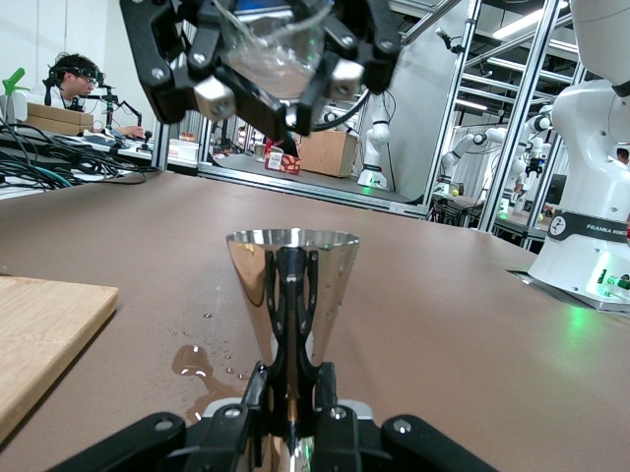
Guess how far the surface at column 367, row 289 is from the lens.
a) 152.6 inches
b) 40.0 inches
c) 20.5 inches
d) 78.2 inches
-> c
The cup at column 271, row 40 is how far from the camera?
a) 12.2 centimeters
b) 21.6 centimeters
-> b
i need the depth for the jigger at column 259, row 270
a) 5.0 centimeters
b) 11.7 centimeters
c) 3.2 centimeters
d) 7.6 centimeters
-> b
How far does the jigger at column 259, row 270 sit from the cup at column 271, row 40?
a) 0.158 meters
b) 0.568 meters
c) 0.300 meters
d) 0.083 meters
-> a
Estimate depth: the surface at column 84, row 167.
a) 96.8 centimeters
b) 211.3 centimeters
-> a
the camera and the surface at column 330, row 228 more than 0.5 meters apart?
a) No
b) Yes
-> b
